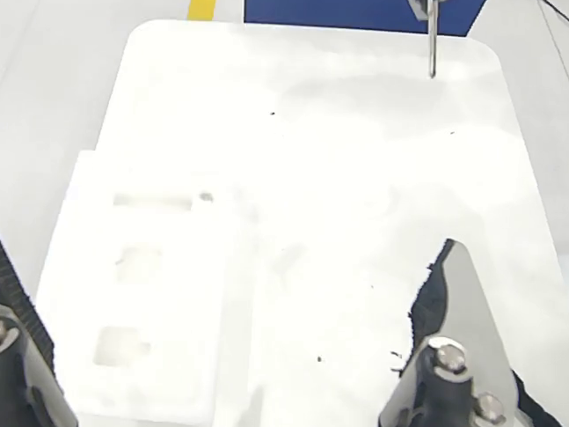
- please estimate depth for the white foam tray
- roughly 45.6 cm
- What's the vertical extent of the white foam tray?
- roughly 3.8 cm
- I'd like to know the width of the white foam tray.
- roughly 20.1 cm
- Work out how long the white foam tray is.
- roughly 28.9 cm
